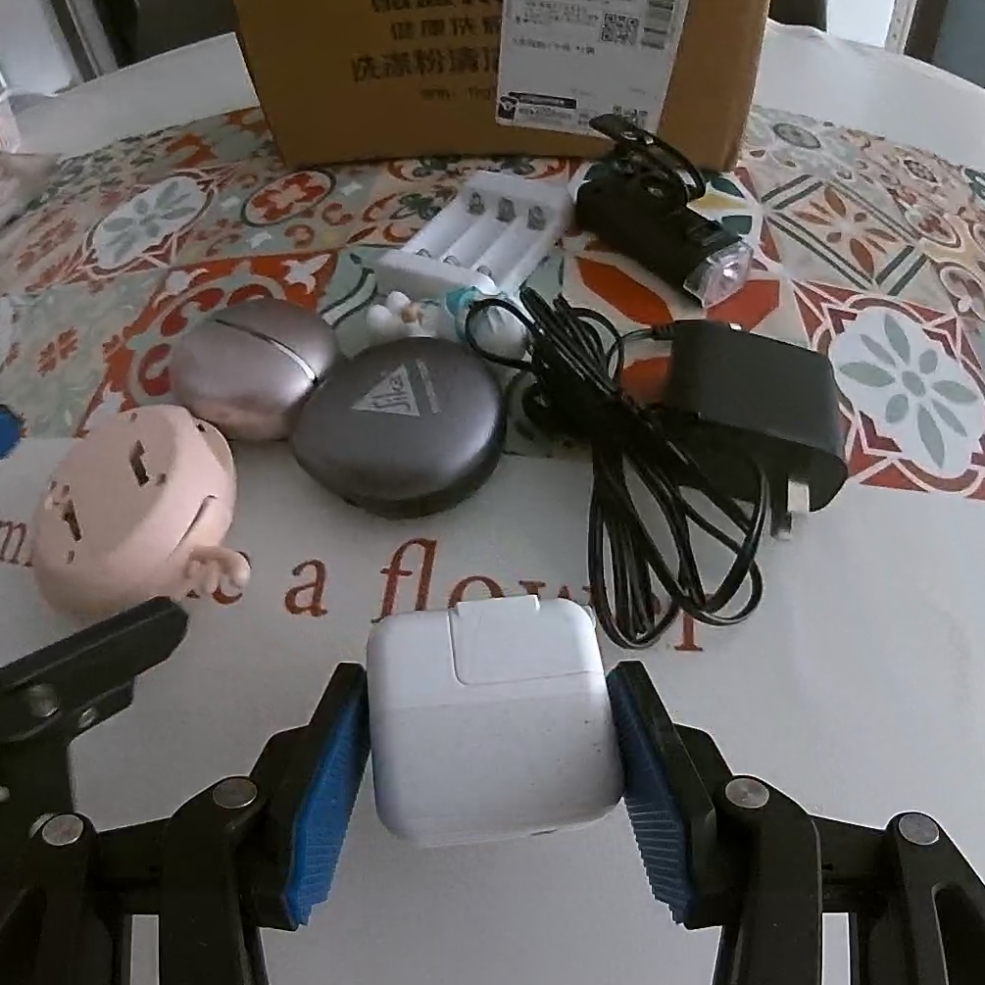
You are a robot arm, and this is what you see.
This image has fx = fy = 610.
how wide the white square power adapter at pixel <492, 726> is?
1.7 inches
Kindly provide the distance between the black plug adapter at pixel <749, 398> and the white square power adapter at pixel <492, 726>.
4.2 inches
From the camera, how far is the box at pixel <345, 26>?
7.5 inches
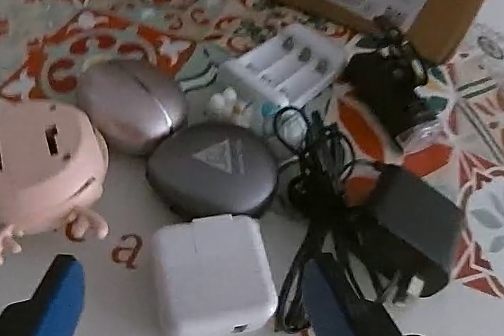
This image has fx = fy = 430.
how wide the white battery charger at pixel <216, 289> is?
1.7 inches
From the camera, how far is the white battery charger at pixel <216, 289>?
6.0 inches
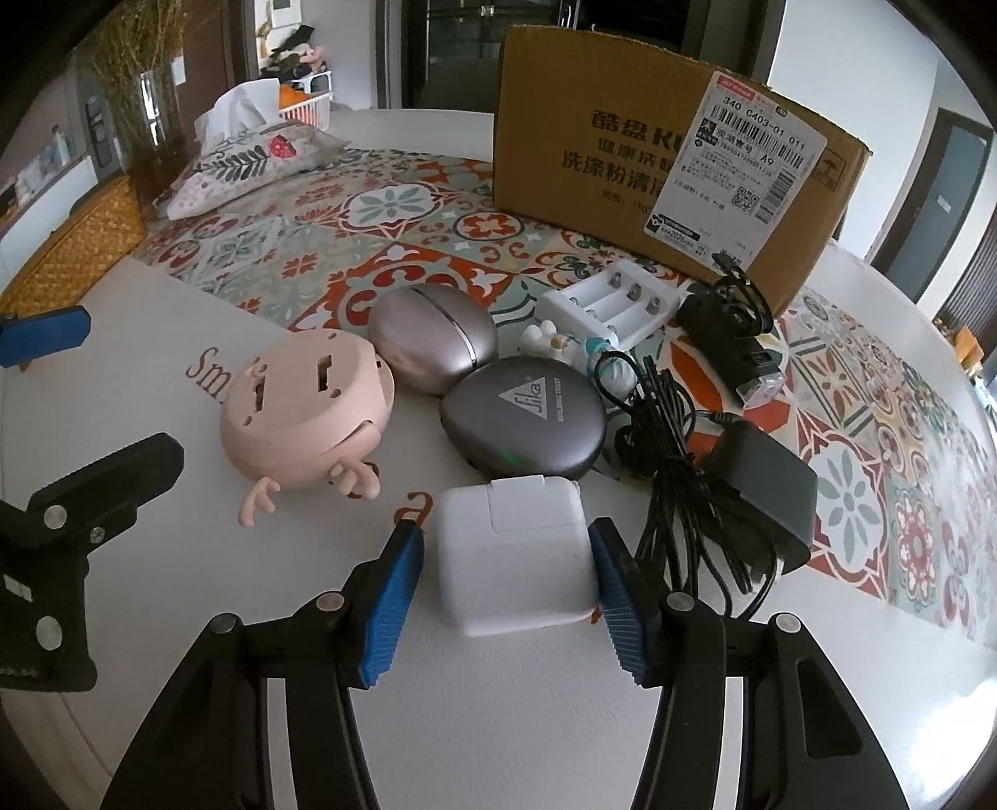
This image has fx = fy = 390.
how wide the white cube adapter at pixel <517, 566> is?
1.6 inches
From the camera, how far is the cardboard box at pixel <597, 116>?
6.6 inches
